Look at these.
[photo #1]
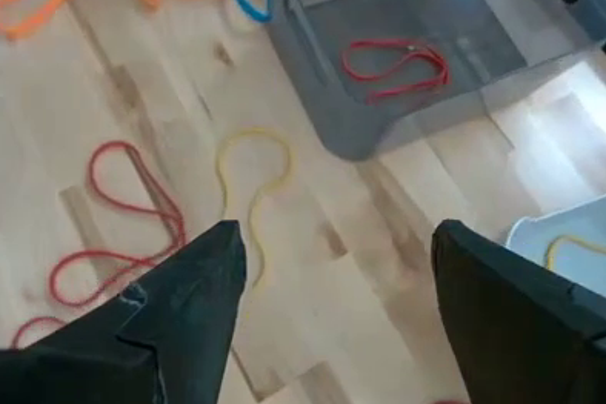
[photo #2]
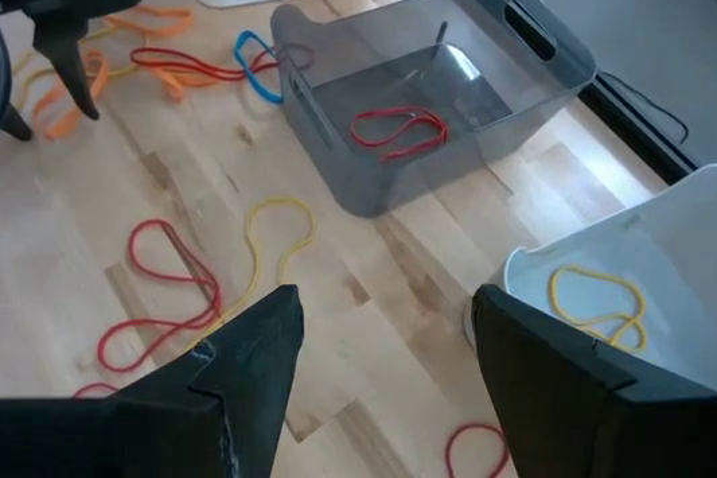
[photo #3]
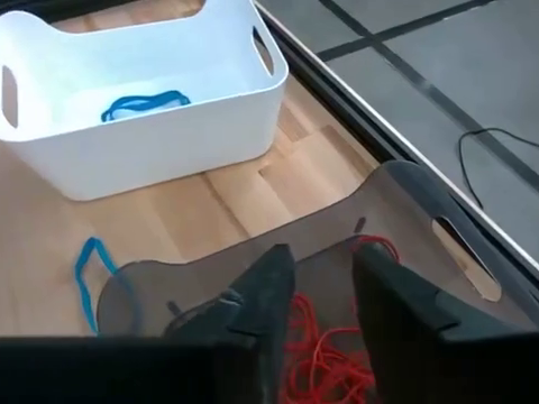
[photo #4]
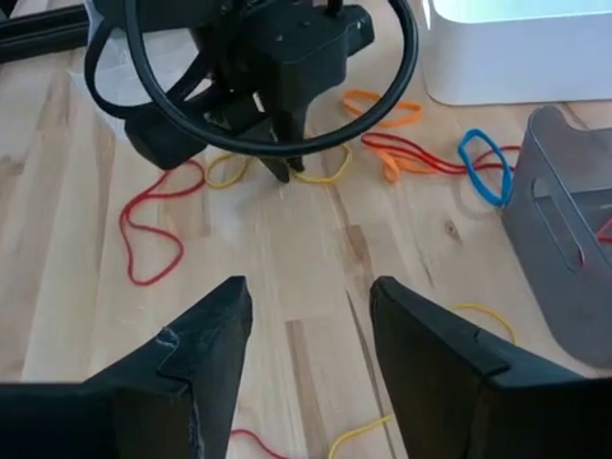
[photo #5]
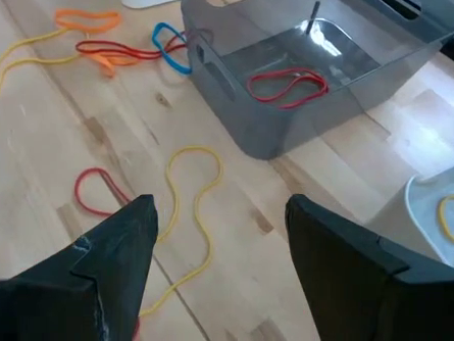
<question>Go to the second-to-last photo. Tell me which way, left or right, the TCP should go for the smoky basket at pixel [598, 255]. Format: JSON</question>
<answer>{"value": "right"}</answer>
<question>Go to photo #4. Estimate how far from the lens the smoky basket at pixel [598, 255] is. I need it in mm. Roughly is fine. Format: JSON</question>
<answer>{"value_mm": 188}</answer>
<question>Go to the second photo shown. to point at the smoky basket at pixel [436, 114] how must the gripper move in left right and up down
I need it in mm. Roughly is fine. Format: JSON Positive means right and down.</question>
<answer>{"right_mm": 57, "down_mm": -19}</answer>
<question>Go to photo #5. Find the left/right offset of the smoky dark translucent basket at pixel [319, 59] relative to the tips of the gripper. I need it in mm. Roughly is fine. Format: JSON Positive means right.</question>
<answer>{"right_mm": 116}</answer>
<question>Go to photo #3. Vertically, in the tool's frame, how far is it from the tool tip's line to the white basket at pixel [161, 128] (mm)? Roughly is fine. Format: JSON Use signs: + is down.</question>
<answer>{"down_mm": -14}</answer>
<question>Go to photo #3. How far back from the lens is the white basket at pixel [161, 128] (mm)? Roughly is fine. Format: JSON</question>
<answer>{"value_mm": 245}</answer>
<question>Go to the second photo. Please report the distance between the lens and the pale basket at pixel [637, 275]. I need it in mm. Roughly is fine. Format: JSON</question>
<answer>{"value_mm": 324}</answer>
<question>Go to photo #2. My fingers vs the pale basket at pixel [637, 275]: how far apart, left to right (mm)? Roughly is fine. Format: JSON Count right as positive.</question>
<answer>{"right_mm": 200}</answer>
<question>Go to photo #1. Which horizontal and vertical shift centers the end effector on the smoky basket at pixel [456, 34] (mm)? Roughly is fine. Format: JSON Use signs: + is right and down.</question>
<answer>{"right_mm": 106, "down_mm": -12}</answer>
